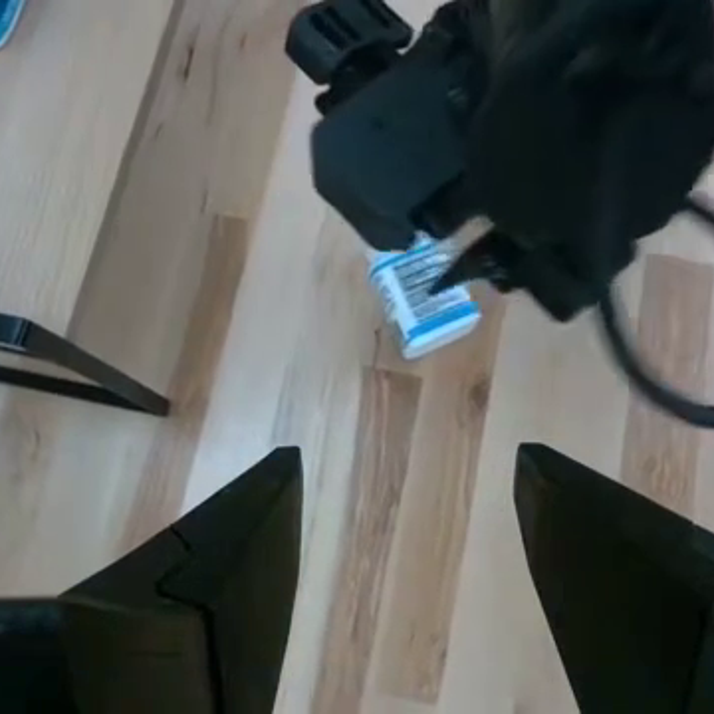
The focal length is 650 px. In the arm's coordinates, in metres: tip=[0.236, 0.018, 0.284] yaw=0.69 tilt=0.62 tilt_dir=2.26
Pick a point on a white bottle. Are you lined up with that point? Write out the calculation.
White bottle: pixel (433, 318)
Spot straight below the gripper: (369, 524)
Offset right in the picture ~ 0.038 m
Offset up in the picture ~ 0.117 m
Picture right, in the arm's axes = (cos(yaw), sin(yaw)) = (cos(0.69), sin(0.69)) = (0.771, 0.637)
Picture up, in the arm's axes = (-sin(yaw), cos(yaw)) = (-0.637, 0.771)
Move = offset right * picture right + offset up * picture up = 0.038 * (0.771, 0.637) + 0.117 * (-0.637, 0.771) = (-0.045, 0.114) m
New position = tip + move = (0.236, 0.018) + (-0.045, 0.114) = (0.191, 0.132) m
Distance to move = sqrt((-0.045)**2 + 0.114**2) = 0.123 m
Lined up (within 0.02 m)? 0.123 >= 0.02, so no
